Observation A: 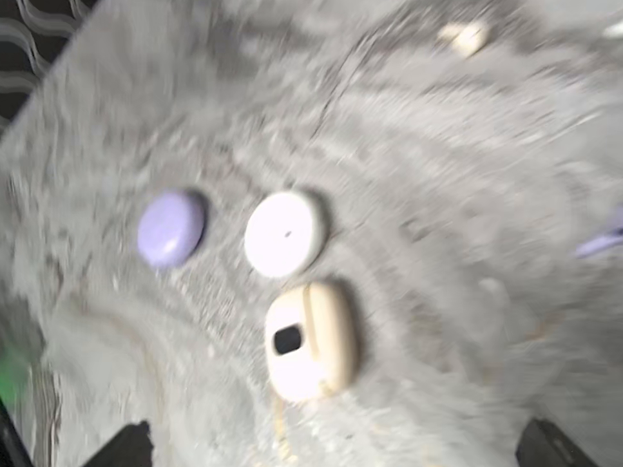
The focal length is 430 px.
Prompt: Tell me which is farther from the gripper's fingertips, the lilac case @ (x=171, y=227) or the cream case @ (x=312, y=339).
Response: lilac case

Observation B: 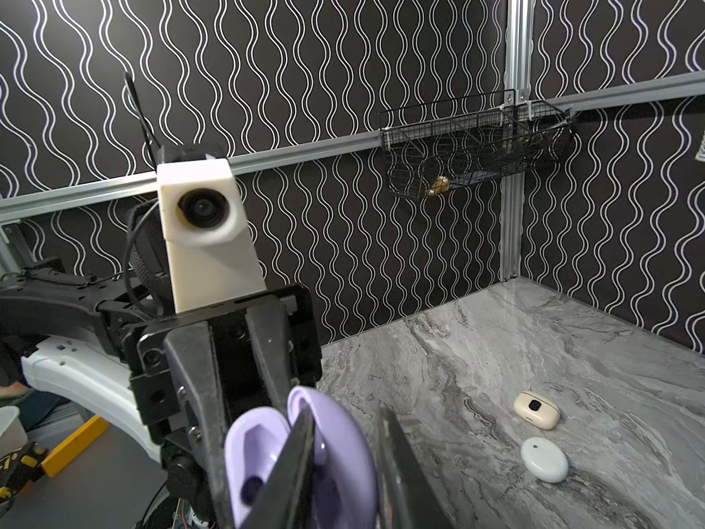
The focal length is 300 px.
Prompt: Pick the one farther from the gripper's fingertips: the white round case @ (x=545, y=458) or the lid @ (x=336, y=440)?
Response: white round case

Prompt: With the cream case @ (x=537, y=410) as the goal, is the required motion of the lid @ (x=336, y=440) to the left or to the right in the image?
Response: right

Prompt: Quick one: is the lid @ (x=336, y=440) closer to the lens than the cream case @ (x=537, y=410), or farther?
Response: closer

